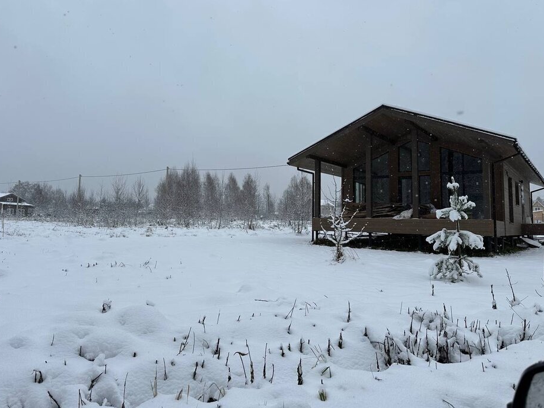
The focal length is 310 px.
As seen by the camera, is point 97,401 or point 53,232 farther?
point 53,232

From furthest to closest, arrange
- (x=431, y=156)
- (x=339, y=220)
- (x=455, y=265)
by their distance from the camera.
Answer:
1. (x=431, y=156)
2. (x=339, y=220)
3. (x=455, y=265)

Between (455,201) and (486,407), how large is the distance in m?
5.30

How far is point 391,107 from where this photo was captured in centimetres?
1088

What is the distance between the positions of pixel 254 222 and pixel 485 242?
20729 millimetres

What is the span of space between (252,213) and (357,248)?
50.1 feet

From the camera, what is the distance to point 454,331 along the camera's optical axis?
288 cm

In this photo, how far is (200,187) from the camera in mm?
37218

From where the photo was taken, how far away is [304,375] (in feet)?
7.25

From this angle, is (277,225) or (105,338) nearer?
(105,338)

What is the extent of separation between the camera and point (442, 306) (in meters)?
3.90

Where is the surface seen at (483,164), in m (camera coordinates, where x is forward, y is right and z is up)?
(10.32, 7.00, 1.31)

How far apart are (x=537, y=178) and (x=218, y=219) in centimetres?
2506

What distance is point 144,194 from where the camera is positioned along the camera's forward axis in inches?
1258

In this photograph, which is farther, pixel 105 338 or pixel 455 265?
pixel 455 265

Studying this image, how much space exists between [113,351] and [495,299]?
477 centimetres

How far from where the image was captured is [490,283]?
5598 millimetres

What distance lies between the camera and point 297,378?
85.4 inches

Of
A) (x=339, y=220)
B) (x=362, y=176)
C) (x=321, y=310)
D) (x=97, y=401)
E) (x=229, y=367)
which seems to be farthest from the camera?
(x=362, y=176)

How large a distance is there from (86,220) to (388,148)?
23619mm

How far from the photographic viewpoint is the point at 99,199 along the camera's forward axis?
29.8m

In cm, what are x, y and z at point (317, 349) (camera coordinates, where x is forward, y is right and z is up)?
(258, 38, -121)

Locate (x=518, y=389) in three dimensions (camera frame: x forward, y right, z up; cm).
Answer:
(60, 47, -36)
